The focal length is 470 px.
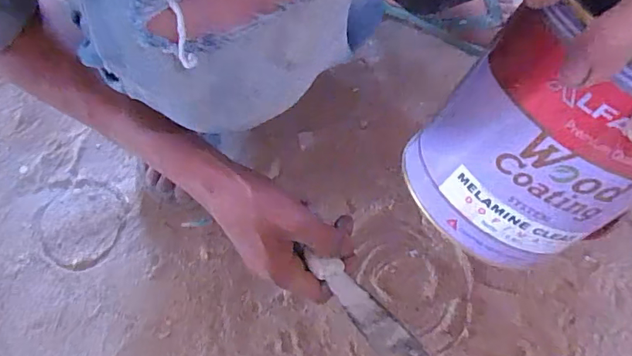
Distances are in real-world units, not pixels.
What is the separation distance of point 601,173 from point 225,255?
0.414 m

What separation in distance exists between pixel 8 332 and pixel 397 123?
1.751 feet

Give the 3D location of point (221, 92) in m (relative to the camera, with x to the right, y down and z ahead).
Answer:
(-0.041, -0.036, 0.196)

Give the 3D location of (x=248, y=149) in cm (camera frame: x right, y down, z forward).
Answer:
(-8.7, -3.6, 58.1)

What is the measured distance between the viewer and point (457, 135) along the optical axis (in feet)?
0.898

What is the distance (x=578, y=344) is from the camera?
1.786 feet

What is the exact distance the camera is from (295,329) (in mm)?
534

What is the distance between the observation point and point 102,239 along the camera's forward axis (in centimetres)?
54.8

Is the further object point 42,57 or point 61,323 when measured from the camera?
point 61,323

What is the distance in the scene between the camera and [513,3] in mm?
617

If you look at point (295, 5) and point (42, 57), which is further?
point (42, 57)

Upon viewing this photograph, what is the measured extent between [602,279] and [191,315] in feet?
1.533

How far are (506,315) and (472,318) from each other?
0.123 feet

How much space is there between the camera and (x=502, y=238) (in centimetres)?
26.7

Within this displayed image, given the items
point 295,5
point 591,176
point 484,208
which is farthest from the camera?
point 484,208

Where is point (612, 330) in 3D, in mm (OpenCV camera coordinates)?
(319, 167, 549)

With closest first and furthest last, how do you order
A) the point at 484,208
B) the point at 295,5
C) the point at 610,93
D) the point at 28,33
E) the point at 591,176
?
the point at 295,5
the point at 610,93
the point at 591,176
the point at 484,208
the point at 28,33

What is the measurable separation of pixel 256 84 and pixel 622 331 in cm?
53.8

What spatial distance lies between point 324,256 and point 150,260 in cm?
26.3

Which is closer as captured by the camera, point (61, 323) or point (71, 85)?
point (71, 85)

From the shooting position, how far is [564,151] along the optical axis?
22.7 cm

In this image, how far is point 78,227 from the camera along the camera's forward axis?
54.9 cm

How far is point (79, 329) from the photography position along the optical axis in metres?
0.505
